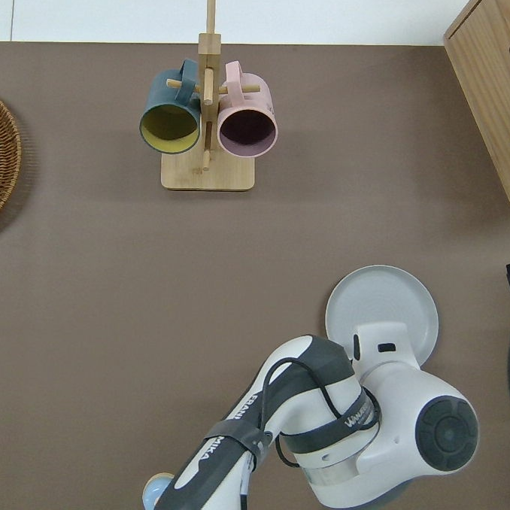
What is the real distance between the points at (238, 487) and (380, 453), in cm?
14.9
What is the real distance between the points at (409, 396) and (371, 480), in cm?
8.8
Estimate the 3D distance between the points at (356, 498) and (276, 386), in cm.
13.6
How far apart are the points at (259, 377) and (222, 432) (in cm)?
7.8
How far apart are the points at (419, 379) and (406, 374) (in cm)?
2.4
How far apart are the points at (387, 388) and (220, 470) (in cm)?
21.0
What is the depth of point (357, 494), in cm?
50.6
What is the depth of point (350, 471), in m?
0.50
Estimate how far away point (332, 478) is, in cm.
51.0
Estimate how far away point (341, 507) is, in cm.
51.5
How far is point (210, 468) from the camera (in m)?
0.44
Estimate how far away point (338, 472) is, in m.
0.51
